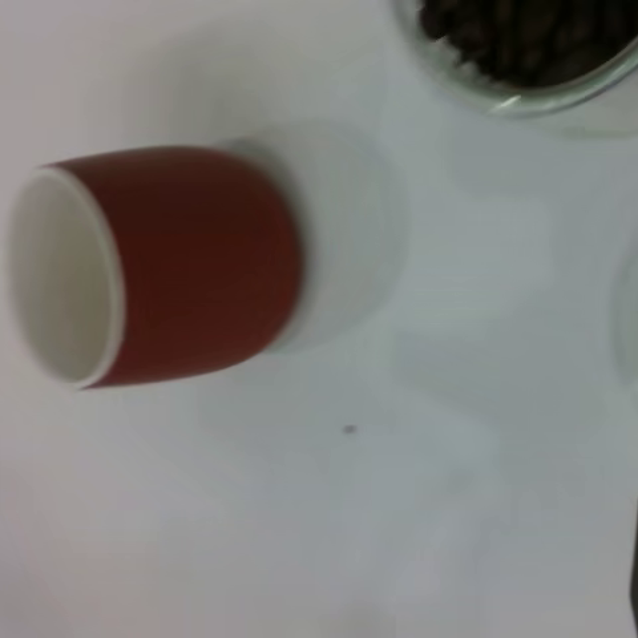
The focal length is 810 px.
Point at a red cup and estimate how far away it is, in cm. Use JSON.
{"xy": [156, 265], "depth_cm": 28.0}
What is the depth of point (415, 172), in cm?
30.0
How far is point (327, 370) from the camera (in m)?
0.346
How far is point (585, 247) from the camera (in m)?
0.265
